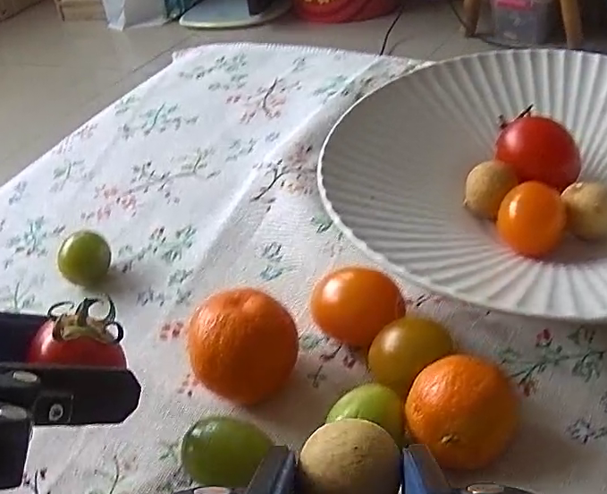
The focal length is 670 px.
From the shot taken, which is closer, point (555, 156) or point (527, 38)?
point (555, 156)

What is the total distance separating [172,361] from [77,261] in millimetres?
80

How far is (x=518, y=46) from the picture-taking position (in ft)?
3.939

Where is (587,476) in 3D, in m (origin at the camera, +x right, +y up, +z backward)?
(0.095, -0.076, -0.199)

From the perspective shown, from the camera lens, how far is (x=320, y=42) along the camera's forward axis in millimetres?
1341

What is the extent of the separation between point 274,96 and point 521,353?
0.270 meters

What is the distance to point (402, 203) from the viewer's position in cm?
29.2

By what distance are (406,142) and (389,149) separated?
0.013 metres

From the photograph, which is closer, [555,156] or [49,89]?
[555,156]

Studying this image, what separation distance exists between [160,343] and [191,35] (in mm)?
1350

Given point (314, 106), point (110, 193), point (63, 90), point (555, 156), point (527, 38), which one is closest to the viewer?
point (555, 156)

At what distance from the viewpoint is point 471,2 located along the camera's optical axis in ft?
4.029

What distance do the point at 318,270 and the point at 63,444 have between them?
135mm

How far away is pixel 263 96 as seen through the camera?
0.450 m

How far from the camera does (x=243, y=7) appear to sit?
1526 millimetres

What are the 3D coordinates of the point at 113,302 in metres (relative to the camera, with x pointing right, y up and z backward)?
(-0.091, -0.026, -0.309)

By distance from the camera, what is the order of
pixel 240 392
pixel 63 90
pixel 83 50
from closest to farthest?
pixel 240 392, pixel 63 90, pixel 83 50

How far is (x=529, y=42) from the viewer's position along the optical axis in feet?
3.986

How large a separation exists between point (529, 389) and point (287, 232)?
14.4 cm

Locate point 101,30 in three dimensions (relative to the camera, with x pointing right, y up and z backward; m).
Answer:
(-0.546, 0.587, -1.676)

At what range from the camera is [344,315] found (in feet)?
0.829

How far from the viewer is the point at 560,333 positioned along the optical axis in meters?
0.248

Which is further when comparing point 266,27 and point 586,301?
point 266,27
